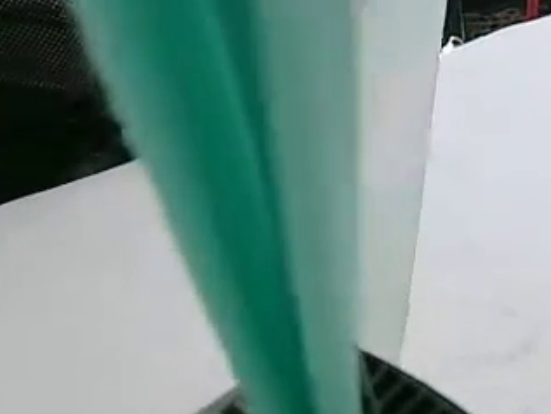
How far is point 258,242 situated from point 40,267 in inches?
13.74

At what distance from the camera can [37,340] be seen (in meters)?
0.367

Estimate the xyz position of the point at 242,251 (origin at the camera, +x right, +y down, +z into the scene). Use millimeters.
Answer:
(-4, 5, 88)

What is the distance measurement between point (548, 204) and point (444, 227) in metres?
0.048

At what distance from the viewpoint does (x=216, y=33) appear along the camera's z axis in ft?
0.263

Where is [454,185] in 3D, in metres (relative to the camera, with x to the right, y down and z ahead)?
(0.087, -0.011, 0.374)

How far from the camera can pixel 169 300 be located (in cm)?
36.3

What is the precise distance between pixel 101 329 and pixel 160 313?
2.7cm

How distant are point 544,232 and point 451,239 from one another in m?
0.041

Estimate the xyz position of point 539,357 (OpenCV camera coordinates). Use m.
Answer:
(0.094, 0.054, 0.272)

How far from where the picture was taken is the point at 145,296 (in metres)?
0.371

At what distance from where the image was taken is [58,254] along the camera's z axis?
421 millimetres

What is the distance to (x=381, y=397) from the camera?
0.111m

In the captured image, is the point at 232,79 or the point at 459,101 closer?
the point at 232,79

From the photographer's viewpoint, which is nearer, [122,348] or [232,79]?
[232,79]

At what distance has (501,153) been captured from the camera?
0.384 m

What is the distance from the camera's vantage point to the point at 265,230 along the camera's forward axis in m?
0.087

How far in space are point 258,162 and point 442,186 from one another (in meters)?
0.303

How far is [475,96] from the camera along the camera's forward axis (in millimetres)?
438

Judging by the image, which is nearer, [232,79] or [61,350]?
[232,79]

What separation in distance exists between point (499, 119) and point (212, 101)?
1.164 ft
